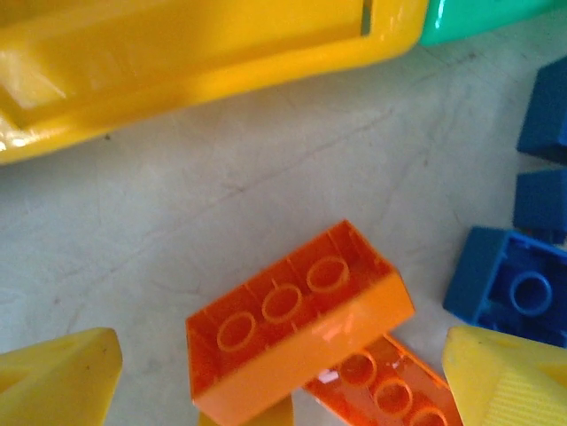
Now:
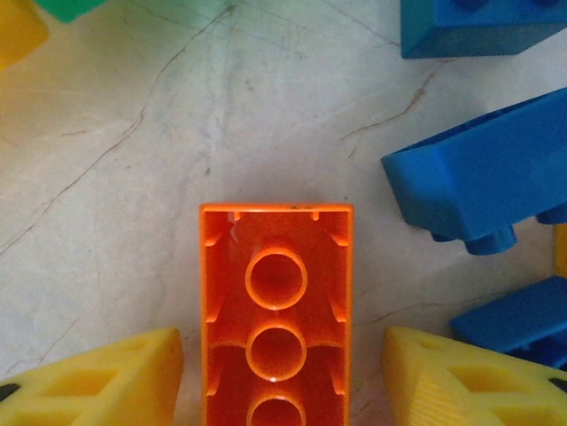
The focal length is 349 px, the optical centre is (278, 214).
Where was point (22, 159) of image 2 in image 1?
[296, 117]
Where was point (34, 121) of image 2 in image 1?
[314, 93]
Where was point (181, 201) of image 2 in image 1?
[400, 180]
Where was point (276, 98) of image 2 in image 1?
[486, 126]
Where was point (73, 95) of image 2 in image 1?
[347, 83]
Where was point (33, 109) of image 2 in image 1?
[315, 85]
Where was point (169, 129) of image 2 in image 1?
[407, 126]
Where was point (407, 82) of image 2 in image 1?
out of view
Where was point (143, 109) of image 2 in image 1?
[393, 107]
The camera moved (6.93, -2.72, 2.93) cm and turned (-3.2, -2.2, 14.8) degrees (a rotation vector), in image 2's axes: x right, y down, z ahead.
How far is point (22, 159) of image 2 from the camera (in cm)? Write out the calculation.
Same point in image 1: (296, 117)
Lens distortion: small
Corrected for the turn = (296, 117) rotated by (3.2, 2.2, -14.8) degrees = (281, 93)
Shift in x = 281 − 22 = 259 px
Pixels from centre = 281 − 278 = 3 px
Depth = (focal length × move right − pixels from centre × move ahead) ÷ shift = (349 × 6.93 − 3 × 2.93) ÷ 259 = (2418.57 − 8.79) ÷ 259 = 2409.78 ÷ 259 = 9.3 cm
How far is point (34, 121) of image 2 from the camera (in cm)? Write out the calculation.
Same point in image 1: (314, 93)
Lens distortion: small
Corrected for the turn = (314, 93) rotated by (3.2, 2.2, -14.8) degrees = (293, 63)
Shift in x = 293 − 34 = 259 px
Pixels from centre = 293 − 278 = 15 px
Depth = (focal length × move right − pixels from centre × move ahead) ÷ shift = (349 × 6.93 − 15 × 2.93) ÷ 259 = (2418.57 − 43.95) ÷ 259 = 2374.62 ÷ 259 = 9.2 cm
